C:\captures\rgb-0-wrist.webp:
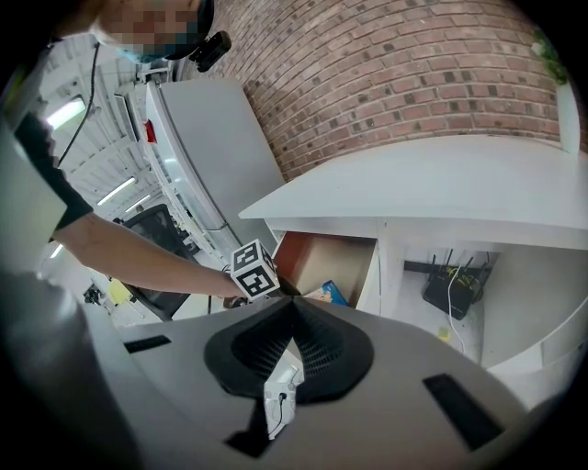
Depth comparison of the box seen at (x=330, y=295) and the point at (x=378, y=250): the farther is the box seen at (x=330, y=295).
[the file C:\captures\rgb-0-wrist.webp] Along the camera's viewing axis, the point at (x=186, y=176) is 50.8 centimeters out.
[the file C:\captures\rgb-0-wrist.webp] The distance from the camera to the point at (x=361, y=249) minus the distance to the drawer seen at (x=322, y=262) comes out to -6.2 centimeters.
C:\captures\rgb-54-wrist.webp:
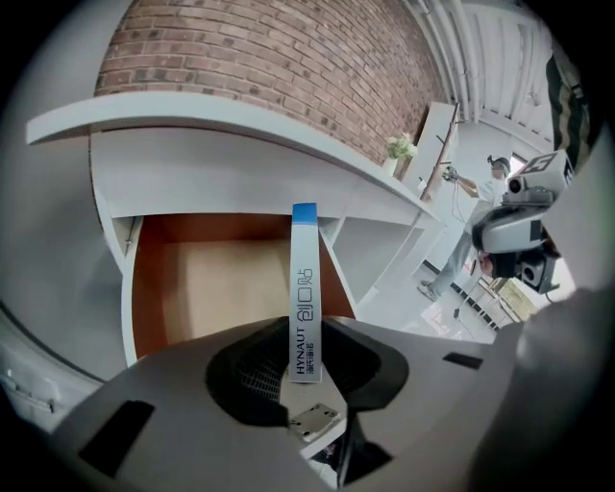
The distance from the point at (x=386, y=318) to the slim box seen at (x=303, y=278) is 119.0 centimeters.
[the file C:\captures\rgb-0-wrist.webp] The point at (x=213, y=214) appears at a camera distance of 60.7 centimeters.
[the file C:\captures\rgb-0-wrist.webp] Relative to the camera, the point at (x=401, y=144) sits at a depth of 40.4 centimeters.
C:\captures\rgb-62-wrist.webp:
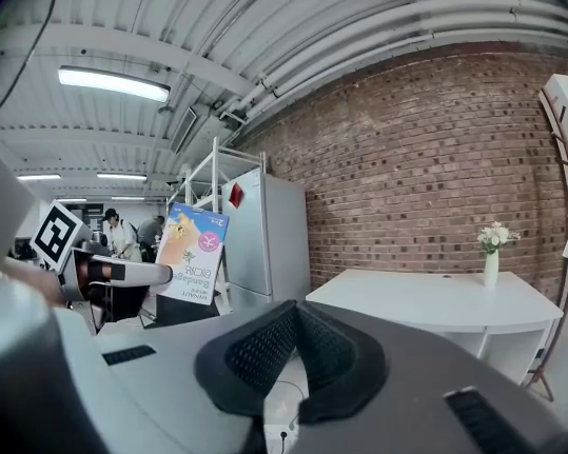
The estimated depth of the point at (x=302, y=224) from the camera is 139.5 centimeters.
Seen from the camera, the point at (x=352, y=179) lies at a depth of 120.0 centimeters.
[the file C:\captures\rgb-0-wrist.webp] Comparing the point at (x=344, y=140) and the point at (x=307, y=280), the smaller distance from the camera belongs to the point at (x=307, y=280).
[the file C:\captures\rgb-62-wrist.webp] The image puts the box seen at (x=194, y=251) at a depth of 20.8 centimeters.
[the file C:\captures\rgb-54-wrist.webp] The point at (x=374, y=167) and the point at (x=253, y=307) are 26.9 centimeters apart.
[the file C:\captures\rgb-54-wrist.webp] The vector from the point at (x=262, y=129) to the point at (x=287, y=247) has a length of 28.1 centimeters.
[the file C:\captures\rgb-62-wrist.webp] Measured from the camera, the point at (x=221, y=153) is 151.5 centimeters away.
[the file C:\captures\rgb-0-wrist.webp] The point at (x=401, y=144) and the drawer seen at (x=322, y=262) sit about 54.4 centimeters from each other.
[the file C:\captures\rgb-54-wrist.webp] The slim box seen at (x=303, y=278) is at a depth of 10.3 centimeters.
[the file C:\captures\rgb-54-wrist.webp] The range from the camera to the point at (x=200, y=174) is 10.5 centimeters.
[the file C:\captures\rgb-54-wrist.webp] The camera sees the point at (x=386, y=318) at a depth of 96.8 centimeters.
